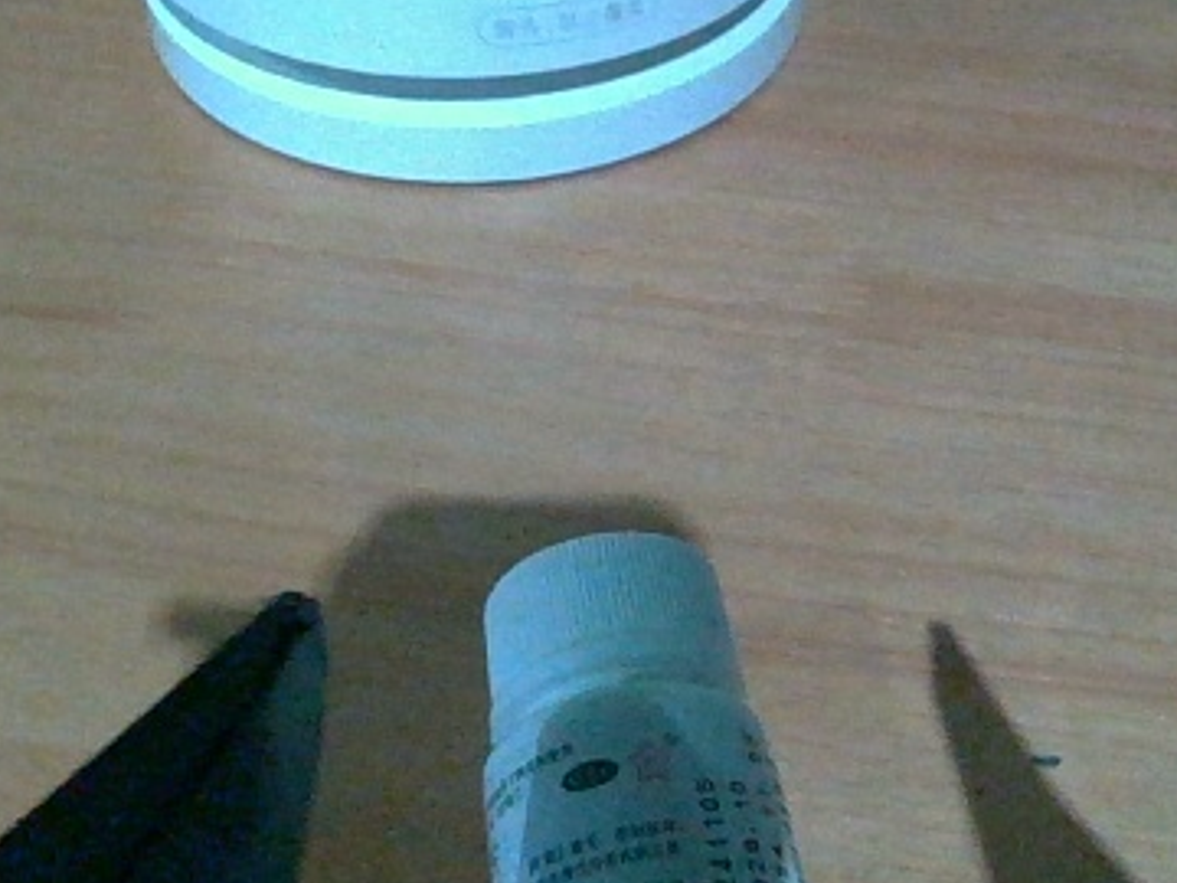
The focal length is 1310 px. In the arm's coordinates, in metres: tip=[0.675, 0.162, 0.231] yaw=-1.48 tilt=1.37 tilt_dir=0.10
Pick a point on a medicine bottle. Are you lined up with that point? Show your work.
Medicine bottle: pixel (645, 865)
Where the gripper would land if it went straight down: (732, 829)
Error right in the image ≈ -0.008 m
Error up in the image ≈ -0.003 m
Image right, in the arm's axes = (cos(yaw), sin(yaw)) = (cos(-1.48), sin(-1.48)) = (0.091, -0.996)
Image up, in the arm's axes = (-sin(yaw), cos(yaw)) = (0.996, 0.091)
Move = error right * image right + error up * image up = -0.008 * (0.091, -0.996) + (-0.003) * (0.996, 0.091) = (-0.004, 0.008) m
Target = tip + move = (0.675, 0.162) + (-0.004, 0.008) = (0.671, 0.170) m
Distance to move = sqrt((-0.004)^2 + 0.008^2) = 0.009 m
Lined up (within 0.02 m)? 0.009 < 0.02, so yes
